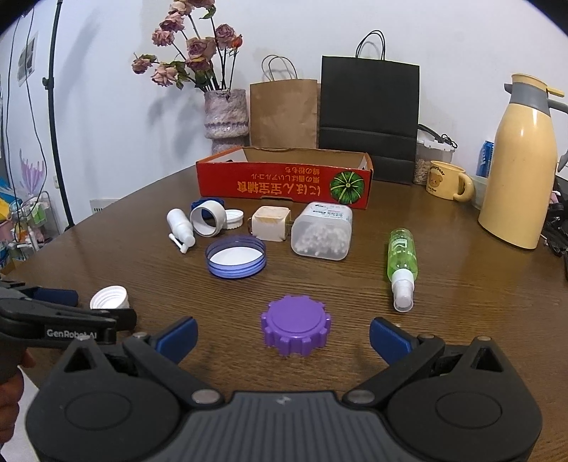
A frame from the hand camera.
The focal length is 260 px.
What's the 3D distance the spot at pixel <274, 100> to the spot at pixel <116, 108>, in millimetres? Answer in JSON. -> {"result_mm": 738}
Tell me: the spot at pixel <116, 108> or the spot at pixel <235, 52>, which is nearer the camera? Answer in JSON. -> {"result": "spot at pixel <235, 52>"}
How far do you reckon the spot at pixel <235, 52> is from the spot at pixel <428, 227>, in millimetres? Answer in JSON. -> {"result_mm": 605}
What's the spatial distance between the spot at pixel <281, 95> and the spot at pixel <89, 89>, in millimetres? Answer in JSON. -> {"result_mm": 992}
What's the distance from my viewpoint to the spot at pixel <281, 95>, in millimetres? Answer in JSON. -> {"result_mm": 644}
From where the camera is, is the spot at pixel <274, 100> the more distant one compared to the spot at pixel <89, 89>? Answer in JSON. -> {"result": false}
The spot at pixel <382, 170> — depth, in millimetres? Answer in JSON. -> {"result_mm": 625}
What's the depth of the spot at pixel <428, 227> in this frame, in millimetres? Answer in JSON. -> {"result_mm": 386}
